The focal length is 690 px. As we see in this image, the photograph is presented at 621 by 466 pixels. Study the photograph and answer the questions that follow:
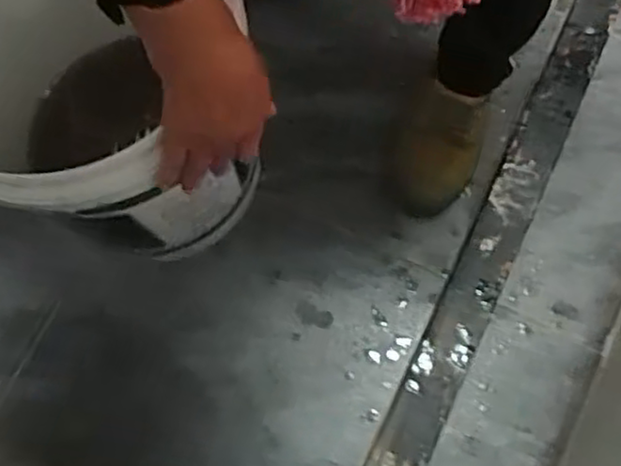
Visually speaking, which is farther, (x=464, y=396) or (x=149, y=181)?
(x=464, y=396)

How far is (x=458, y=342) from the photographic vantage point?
2.567ft

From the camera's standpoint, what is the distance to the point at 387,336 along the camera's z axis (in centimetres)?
82.1

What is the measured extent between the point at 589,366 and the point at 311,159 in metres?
0.430

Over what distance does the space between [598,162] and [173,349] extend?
1.892 ft

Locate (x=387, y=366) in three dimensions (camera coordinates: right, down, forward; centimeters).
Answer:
(9.1, 15.5, 81.1)

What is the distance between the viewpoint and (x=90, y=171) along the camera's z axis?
21.46 inches

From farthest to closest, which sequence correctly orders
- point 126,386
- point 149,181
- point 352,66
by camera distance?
point 352,66 → point 126,386 → point 149,181

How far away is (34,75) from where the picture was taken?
27.11 inches

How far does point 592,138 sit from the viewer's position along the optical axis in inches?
33.94

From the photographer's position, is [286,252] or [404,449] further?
[286,252]

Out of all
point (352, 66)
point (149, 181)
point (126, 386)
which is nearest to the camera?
point (149, 181)

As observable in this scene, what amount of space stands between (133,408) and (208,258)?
0.644ft

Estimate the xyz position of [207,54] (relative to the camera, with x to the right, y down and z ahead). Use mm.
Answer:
(-68, -119, 454)

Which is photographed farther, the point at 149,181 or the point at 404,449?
the point at 404,449

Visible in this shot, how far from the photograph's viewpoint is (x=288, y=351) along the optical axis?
2.710 feet

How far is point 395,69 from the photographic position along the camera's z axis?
3.050 feet

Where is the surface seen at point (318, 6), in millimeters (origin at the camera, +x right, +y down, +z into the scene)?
(12, -321, 958)

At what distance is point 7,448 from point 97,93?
1.470 ft

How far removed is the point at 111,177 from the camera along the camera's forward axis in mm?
553

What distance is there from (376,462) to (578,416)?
239mm

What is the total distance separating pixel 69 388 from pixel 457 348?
1.482ft

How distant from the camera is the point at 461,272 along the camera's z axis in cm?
81.0
